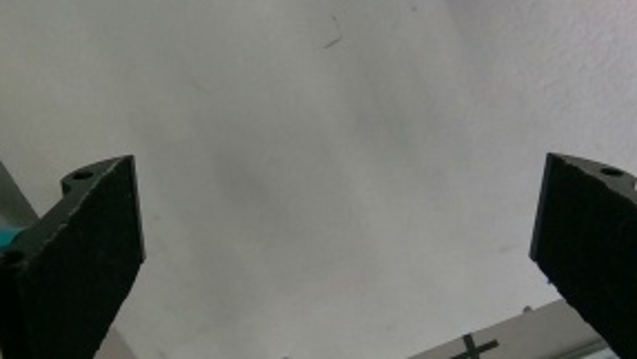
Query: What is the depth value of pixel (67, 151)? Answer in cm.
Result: 12.9 cm
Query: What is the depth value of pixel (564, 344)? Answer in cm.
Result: 83.2 cm
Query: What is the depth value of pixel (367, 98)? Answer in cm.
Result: 13.3 cm
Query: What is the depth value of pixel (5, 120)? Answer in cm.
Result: 12.5 cm
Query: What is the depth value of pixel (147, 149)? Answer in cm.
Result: 13.1 cm
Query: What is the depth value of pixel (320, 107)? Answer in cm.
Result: 13.3 cm
